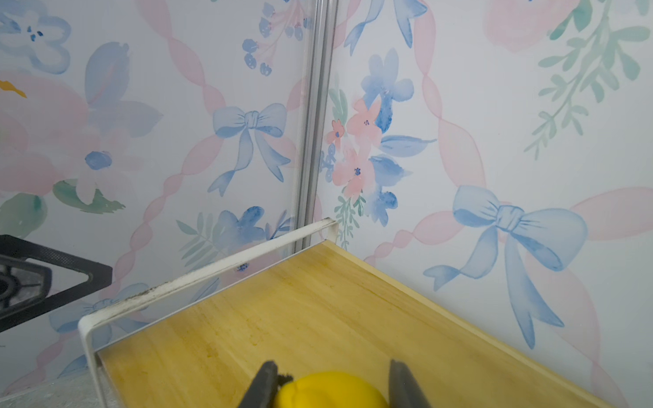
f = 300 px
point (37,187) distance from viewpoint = 0.419 m
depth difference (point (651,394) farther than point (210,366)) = 0.088 m
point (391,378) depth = 0.082 m
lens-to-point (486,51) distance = 0.348 m
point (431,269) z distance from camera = 0.439 m
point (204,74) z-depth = 0.486 m
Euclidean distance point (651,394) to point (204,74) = 0.645 m
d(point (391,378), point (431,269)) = 0.385 m
